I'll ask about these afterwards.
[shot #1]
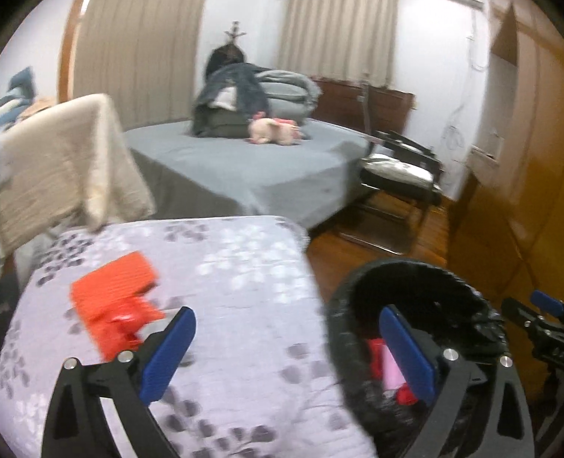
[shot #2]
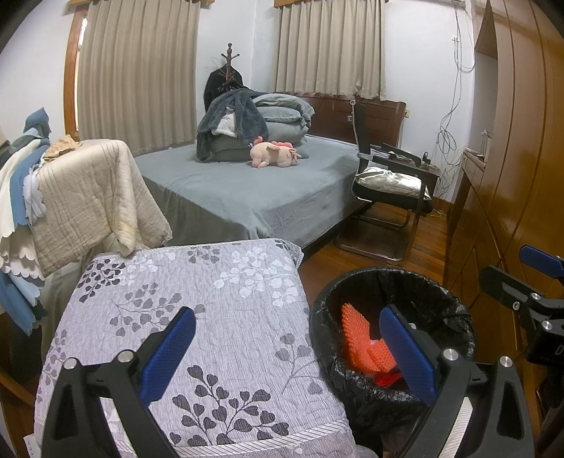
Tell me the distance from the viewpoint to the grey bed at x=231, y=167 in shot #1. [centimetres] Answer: 82.2
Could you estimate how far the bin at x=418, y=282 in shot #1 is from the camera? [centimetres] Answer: 37.6
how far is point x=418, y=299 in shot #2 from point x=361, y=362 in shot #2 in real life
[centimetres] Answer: 22.9
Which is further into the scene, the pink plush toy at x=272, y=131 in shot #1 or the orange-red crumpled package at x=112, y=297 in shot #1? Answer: pink plush toy
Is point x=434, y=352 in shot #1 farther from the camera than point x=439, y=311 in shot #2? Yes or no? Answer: No
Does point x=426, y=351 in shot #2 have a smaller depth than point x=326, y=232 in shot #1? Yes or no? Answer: Yes
